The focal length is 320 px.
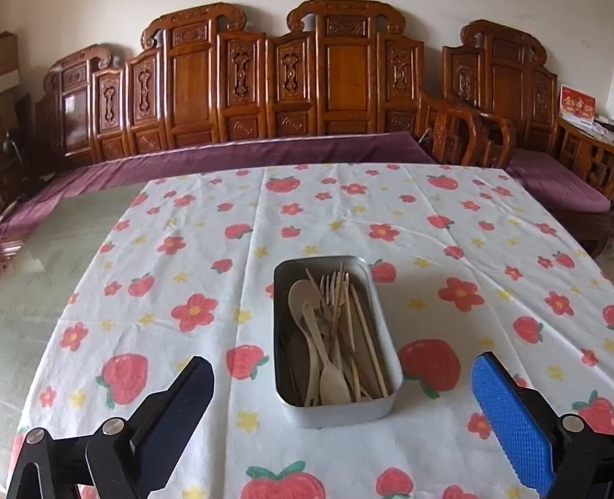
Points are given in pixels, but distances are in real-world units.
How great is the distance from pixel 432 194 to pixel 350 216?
214 mm

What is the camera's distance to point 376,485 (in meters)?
0.234

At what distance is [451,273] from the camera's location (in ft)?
1.516

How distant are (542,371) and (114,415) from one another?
53.0 cm

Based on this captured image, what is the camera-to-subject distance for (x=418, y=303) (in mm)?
417

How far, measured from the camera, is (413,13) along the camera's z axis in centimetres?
112.6

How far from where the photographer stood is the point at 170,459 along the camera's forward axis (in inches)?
2.95

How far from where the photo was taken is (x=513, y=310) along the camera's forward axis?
39.2cm

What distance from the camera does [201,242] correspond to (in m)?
0.555

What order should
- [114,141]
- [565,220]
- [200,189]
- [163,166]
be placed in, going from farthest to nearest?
[114,141] > [163,166] > [565,220] > [200,189]

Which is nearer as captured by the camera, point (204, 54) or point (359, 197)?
point (359, 197)

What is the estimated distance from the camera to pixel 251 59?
122.4 cm

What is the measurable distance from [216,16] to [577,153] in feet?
5.912

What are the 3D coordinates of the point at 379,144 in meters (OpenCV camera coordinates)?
(0.282, -0.423, 1.214)

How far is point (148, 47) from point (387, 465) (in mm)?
1701

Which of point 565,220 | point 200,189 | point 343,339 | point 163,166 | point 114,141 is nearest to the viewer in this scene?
point 343,339

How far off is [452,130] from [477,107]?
50.2 centimetres

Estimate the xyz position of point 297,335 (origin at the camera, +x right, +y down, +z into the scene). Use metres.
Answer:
(-0.013, 0.104, 0.384)

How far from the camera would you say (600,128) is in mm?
1140

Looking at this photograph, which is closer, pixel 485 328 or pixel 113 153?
pixel 485 328

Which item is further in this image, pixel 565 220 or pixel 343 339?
pixel 565 220

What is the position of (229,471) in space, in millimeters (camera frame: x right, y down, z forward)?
(-83, 212, 253)

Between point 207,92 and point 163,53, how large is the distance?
0.325 metres
